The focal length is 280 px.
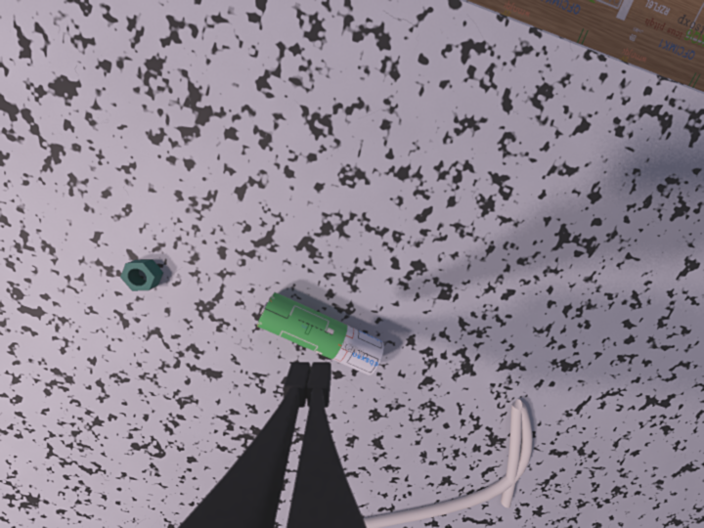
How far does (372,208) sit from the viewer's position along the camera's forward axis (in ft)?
0.506

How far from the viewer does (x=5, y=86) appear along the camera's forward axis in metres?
0.136

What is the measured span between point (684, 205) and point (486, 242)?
4.36 inches

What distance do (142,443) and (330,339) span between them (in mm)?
162

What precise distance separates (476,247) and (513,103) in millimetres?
75

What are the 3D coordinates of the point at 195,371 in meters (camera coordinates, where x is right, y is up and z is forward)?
(-0.100, -0.068, 0.179)

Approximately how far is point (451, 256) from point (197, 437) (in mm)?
208

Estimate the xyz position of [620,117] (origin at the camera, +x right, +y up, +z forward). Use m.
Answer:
(0.137, 0.075, 0.144)

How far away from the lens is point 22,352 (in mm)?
174

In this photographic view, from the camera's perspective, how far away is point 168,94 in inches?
5.42

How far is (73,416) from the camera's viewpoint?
7.36 inches

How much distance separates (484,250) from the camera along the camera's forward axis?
0.162 metres

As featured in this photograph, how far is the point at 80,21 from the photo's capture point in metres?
0.129

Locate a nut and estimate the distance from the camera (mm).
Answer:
(136, 278), 159 mm

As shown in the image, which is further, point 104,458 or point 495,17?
point 104,458

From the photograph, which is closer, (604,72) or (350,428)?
(604,72)

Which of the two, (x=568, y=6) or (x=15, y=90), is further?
(x=568, y=6)

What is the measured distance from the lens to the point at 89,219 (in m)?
0.153

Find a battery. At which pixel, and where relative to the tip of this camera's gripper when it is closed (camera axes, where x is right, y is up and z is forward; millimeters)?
(321, 333), offset (1, 9, 29)
